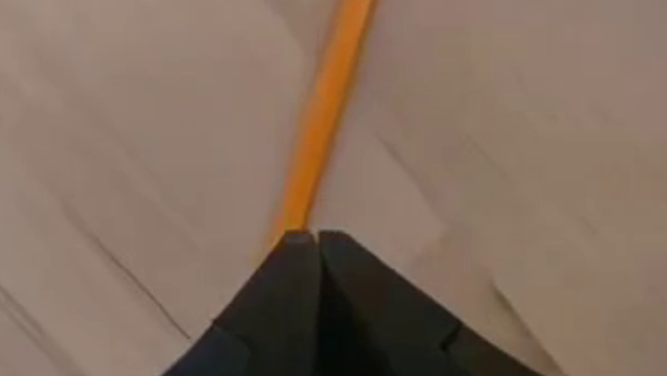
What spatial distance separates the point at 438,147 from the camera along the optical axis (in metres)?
0.17

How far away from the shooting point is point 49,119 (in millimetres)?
157

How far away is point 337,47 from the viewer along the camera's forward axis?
160mm

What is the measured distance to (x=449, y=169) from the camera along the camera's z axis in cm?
17.2

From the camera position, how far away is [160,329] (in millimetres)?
175

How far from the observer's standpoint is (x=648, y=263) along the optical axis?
18.5cm

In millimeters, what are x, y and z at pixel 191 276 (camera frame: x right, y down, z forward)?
(-35, 21, 172)

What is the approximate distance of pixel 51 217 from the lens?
164 millimetres

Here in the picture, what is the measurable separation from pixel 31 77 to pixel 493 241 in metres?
0.12

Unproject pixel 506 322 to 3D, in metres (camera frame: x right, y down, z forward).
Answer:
(0.042, 0.033, 0.185)

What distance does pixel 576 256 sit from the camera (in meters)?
0.18

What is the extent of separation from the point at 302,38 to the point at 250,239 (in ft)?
0.16

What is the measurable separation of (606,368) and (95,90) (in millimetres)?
144

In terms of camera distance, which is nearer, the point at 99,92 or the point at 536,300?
the point at 99,92

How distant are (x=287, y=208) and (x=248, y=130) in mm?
21

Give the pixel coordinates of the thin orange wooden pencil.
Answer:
[348,7]

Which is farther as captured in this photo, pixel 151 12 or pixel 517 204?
pixel 517 204
